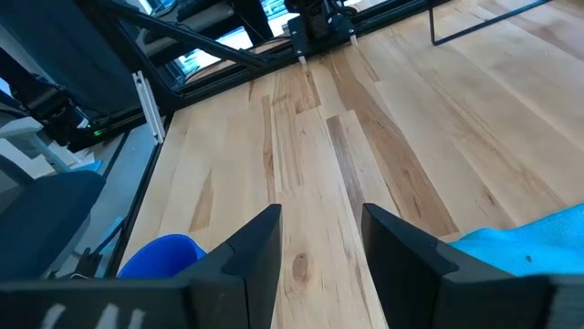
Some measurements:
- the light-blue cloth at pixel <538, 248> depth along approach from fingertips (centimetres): 9
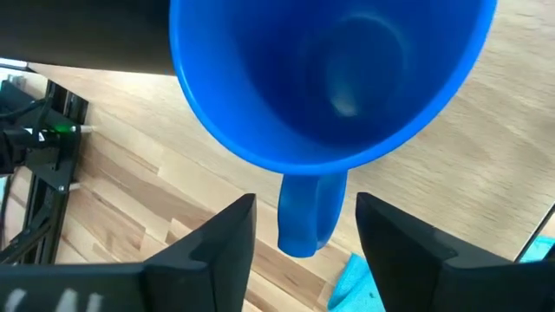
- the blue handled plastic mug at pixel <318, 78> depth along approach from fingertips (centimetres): 7
